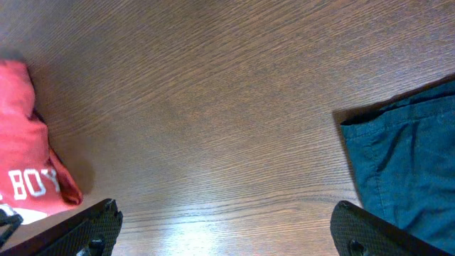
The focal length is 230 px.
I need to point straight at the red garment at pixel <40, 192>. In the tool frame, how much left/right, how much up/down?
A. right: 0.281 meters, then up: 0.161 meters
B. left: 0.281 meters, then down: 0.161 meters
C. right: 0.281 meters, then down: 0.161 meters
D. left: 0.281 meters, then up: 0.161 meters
B.
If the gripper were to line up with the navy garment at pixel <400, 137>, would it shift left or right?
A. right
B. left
A.
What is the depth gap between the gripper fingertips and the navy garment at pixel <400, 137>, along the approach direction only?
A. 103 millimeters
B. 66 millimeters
A.
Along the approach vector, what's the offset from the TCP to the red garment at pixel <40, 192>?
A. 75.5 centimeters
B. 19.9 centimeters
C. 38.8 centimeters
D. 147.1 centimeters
B.
